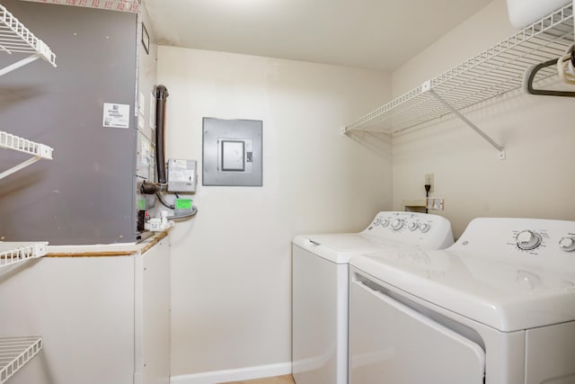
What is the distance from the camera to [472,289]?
0.69 metres

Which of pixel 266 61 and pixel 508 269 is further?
pixel 266 61

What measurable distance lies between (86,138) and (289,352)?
1.76m

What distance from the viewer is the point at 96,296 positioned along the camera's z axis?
1011mm

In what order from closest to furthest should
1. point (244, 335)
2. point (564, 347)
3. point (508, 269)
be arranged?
point (564, 347)
point (508, 269)
point (244, 335)

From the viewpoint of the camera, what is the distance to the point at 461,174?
1530 millimetres

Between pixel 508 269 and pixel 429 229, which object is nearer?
pixel 508 269

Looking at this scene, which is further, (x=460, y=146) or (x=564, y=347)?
(x=460, y=146)

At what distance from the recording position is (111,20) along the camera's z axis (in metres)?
1.17

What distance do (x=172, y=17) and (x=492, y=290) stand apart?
1854mm

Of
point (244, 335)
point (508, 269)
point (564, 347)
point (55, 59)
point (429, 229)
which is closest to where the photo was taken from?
point (564, 347)

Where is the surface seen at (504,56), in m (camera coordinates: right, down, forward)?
(0.91, -0.57, 1.12)

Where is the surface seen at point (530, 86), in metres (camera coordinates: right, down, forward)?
(0.83, -0.36, 0.92)

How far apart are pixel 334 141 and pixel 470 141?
847mm

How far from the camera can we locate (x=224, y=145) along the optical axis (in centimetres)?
180

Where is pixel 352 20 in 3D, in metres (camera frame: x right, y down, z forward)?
(0.36, -0.96, 1.50)

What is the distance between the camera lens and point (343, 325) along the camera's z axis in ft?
3.94

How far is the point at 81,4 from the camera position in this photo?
114 cm

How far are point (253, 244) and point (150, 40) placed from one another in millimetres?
1374

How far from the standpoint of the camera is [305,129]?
195 cm

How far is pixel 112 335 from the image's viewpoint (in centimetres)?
102

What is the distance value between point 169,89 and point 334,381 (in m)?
1.88

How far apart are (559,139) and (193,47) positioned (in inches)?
78.5
